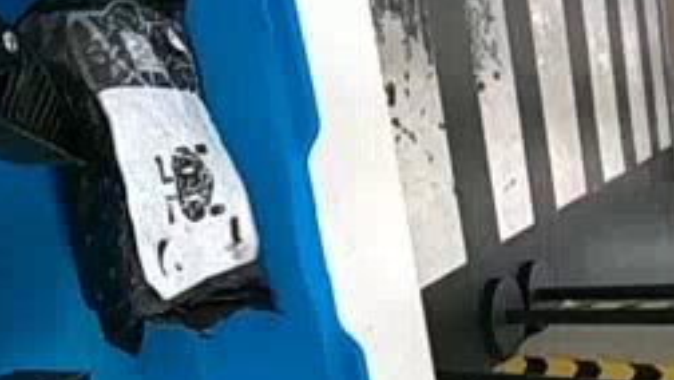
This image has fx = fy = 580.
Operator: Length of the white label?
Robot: Approximately 70 mm.
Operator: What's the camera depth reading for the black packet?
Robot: Approximately 200 mm.
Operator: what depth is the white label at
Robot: Its depth is about 210 mm.
